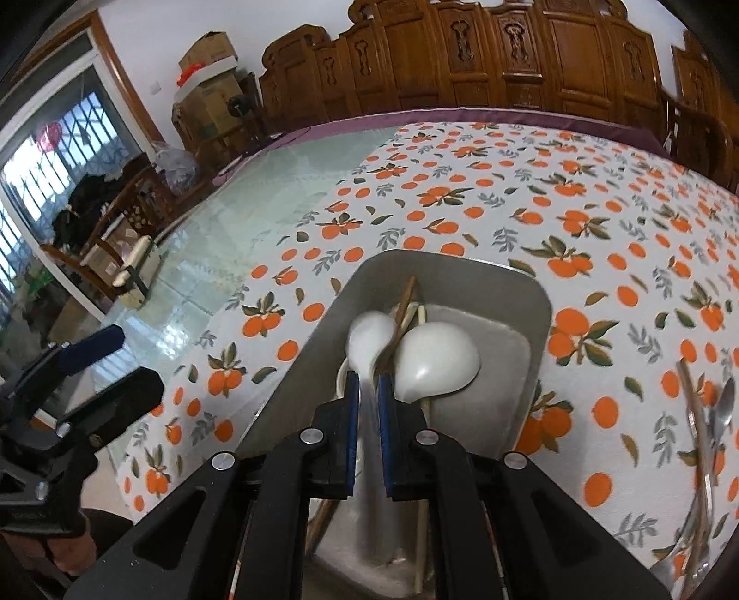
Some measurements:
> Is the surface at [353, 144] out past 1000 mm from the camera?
no
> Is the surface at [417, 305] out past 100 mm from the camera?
yes
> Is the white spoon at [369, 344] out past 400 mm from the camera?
no
